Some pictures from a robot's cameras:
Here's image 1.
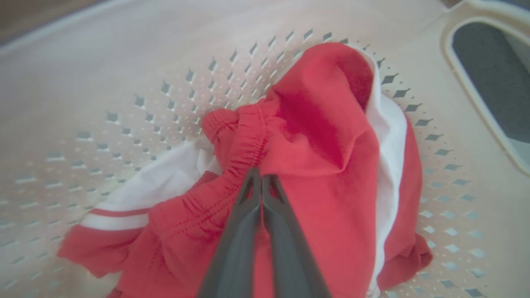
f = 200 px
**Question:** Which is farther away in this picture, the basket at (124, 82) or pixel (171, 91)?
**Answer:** Pixel (171, 91)

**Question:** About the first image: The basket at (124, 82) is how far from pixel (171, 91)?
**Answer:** About 27 millimeters

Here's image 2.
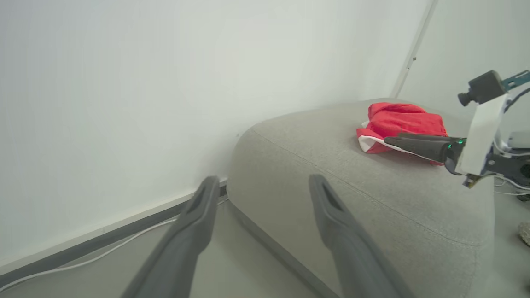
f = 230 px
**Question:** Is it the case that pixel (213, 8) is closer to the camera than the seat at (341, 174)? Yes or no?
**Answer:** No

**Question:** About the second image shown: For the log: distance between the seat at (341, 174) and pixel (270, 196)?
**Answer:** About 171 millimeters

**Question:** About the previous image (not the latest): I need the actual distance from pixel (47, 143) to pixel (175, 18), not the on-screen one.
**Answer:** About 82 millimeters

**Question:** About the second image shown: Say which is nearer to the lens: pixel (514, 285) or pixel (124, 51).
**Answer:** Pixel (124, 51)

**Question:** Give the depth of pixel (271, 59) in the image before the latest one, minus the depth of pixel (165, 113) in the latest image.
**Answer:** -411 millimeters

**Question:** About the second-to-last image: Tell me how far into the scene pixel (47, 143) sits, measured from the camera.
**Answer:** About 87 millimeters

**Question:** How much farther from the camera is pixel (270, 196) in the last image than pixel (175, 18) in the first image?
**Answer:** 425 millimeters

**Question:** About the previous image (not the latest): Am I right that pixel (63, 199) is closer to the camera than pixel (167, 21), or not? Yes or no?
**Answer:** No

